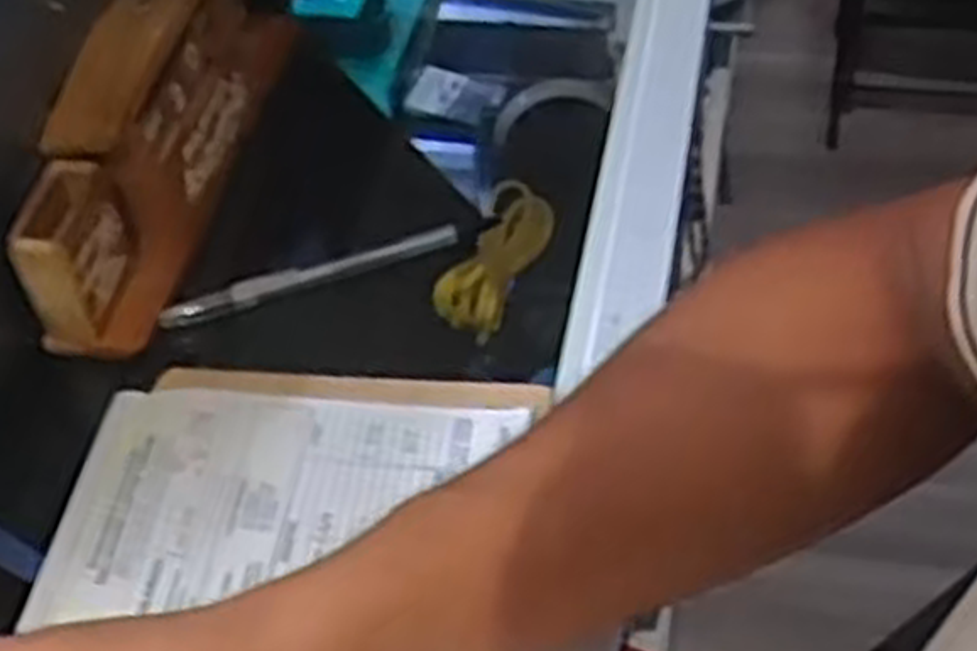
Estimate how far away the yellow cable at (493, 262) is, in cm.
85.3
